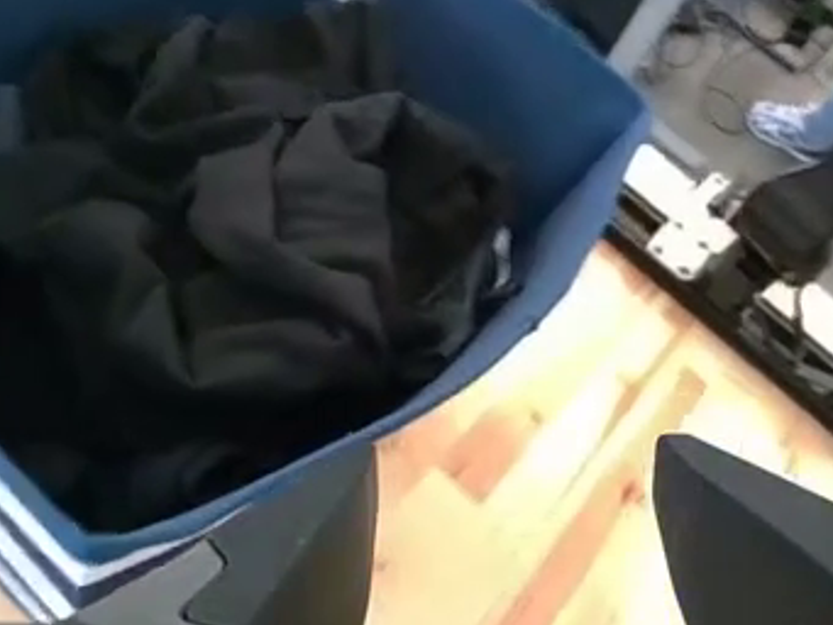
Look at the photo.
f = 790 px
Which side would I find the black clothes near [223, 206] on relative to my fingers, left or right?
left
Give me the range from the camera to the black clothes near [223, 206]. [inches]
14
